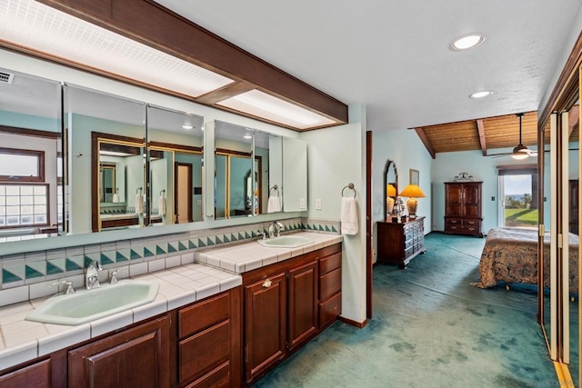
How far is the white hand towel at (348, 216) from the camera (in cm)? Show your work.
Endpoints: (348, 196), (349, 235)
True span ≈ 39.2 cm
Span in pixels = √((349 - 348)² + (235 - 196)²) = 39 px
Focal length ≈ 280 px
Depth = focal length · true span / span in pixels = 280 · 39.2 / 39 = 281.4 cm
